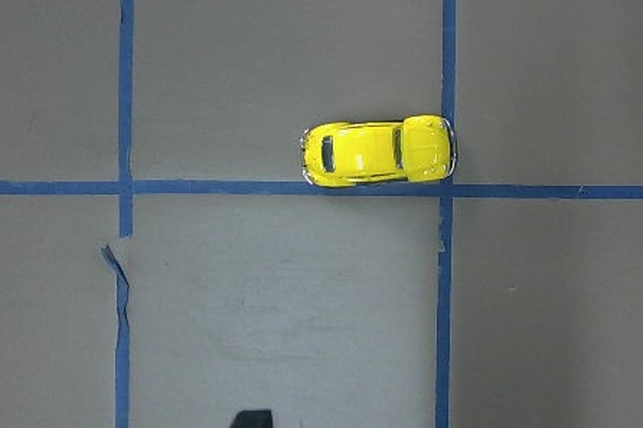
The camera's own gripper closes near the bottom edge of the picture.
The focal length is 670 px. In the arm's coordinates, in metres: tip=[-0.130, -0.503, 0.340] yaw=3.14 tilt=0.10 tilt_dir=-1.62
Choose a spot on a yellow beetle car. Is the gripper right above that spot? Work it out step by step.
Yellow beetle car: pixel (345, 154)
Where the gripper would land: (435, 260)
Offset right in the image ≈ -0.063 m
Offset up in the image ≈ 0.080 m
Image right, in the arm's axes = (cos(yaw), sin(yaw)) = (cos(3.14), sin(3.14)) = (-1.000, 0.002)
Image up, in the arm's axes = (-sin(yaw), cos(yaw)) = (-0.002, -1.000)
Move = offset right × image right + offset up × image up = -0.063 × (-1.000, 0.002) + 0.080 × (-0.002, -1.000) = (0.063, -0.080) m
Goal = tip + move = (-0.130, -0.503) + (0.063, -0.080) = (-0.067, -0.583) m
Length of the move = √(0.063² + (-0.080)²) = 0.102 m
Lined up (within 0.02 m)? 0.102 ≥ 0.02, so no
